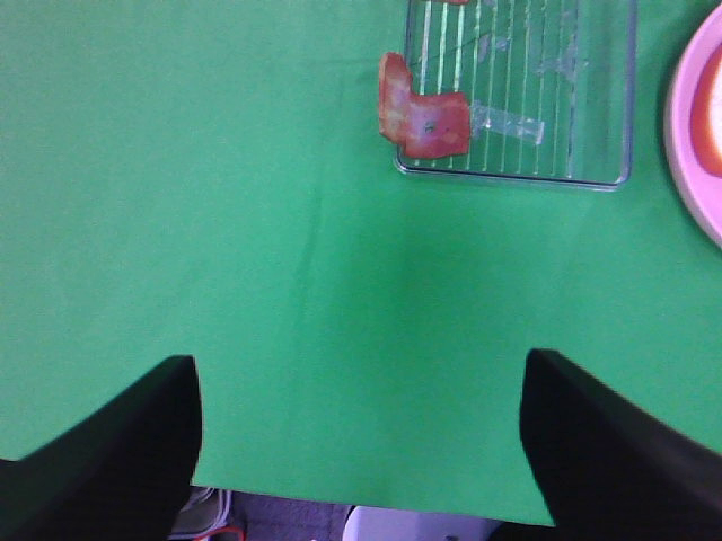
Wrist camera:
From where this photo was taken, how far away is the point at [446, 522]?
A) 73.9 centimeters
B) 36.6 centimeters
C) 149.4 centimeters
B
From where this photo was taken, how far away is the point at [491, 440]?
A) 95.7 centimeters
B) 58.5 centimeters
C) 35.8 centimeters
C
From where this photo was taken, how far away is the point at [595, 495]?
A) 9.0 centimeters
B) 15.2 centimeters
A
